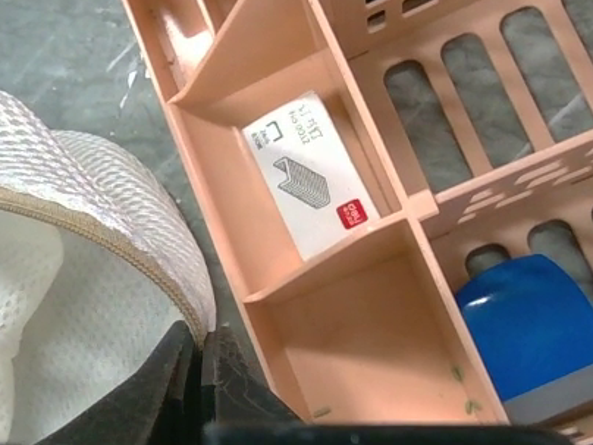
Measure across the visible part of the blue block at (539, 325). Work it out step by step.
Actual size ≈ 5.3 cm
Edge pixels: (510, 258), (576, 408)
Size in pixels = √((576 - 510)² + (408 - 258)²) = 164 px
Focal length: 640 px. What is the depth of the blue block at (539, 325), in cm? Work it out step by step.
Distance from the camera = focal length · actual size / size in pixels = 640 · 5.3 / 164 = 20.7 cm
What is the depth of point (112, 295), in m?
0.212
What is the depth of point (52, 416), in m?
0.219
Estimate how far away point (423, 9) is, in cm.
23.7
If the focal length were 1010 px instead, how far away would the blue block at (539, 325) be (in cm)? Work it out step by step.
Distance from the camera = focal length · actual size / size in pixels = 1010 · 5.3 / 164 = 32.6 cm
